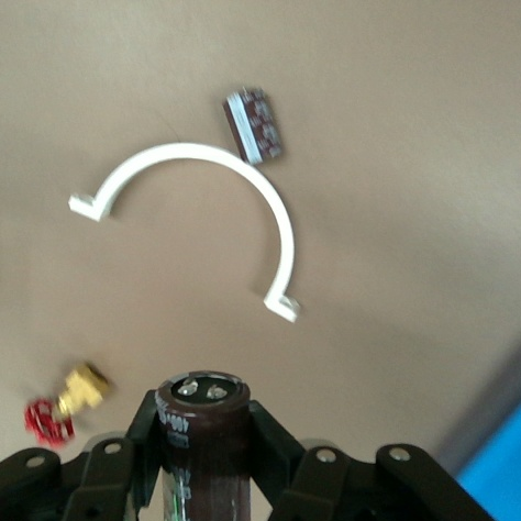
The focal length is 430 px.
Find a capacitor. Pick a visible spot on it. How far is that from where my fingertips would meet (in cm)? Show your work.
Where the fingertips would meet: at (205, 429), depth ≈ 16.4 cm
Capacitor: at (202, 406), depth ≈ 12.7 cm
Forward = object depth − fingertip depth = 12.7 − 16.4 = -3.7 cm
Right of the fingertips ≈ 0.2 cm
Down from the fingertips ≈ -2.1 cm
Distance = √(forward² + right² + down²) = √((-3.7)² + 0.2² + (-2.1)²) = 4.3 cm
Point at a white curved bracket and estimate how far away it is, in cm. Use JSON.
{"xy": [95, 208], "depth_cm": 32.8}
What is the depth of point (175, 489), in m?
0.132
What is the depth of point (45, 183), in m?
0.352
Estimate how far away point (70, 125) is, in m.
0.336
